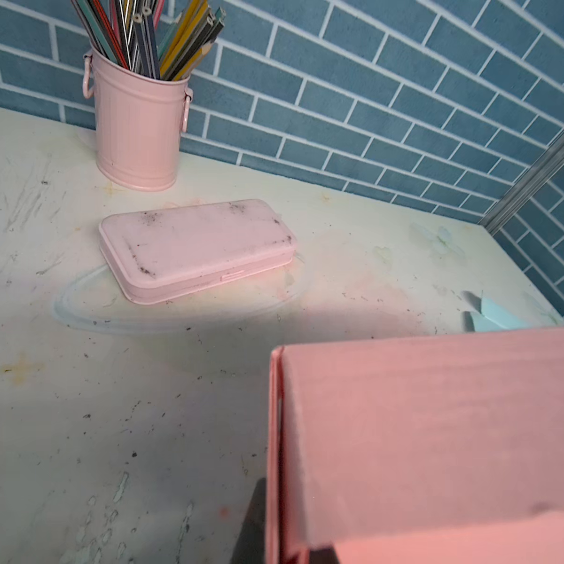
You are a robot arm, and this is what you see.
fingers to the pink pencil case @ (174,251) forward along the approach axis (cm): 23
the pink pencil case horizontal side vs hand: left
